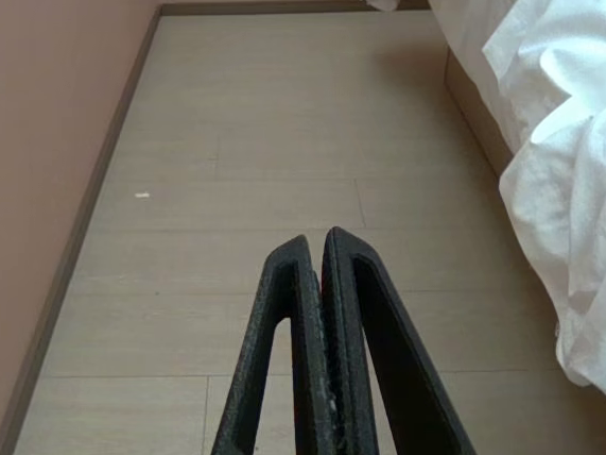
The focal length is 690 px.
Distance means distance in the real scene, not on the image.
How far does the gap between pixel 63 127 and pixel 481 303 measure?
30.20 inches

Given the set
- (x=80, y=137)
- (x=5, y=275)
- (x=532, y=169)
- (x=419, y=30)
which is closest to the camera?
(x=532, y=169)

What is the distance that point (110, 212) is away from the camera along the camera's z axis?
4.406ft

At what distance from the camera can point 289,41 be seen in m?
1.93

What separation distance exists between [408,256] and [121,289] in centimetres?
51.8

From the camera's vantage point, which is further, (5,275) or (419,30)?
(419,30)

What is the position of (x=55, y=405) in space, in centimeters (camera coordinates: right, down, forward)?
(-37.1, 26.7, 99.2)

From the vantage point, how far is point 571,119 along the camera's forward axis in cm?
64.5

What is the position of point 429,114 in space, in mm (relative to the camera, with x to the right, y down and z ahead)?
(288, -257, 1645)

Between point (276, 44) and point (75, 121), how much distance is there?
81.6 cm

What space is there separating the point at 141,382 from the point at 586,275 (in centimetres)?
68.9

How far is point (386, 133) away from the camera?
1.58 meters

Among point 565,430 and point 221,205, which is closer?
point 565,430

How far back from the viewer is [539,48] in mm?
716

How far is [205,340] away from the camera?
1106 mm

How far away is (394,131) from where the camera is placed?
5.214 ft

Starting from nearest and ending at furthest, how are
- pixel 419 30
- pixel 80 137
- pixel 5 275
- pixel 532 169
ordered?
pixel 532 169
pixel 5 275
pixel 80 137
pixel 419 30

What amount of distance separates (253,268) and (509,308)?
44.5cm

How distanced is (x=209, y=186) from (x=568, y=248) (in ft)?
2.99

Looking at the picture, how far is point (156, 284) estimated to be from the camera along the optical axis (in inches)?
47.16

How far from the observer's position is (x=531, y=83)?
0.72 meters

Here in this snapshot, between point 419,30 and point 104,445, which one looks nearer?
point 104,445

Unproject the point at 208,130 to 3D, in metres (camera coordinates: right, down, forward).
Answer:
(-0.215, -0.216, 1.570)
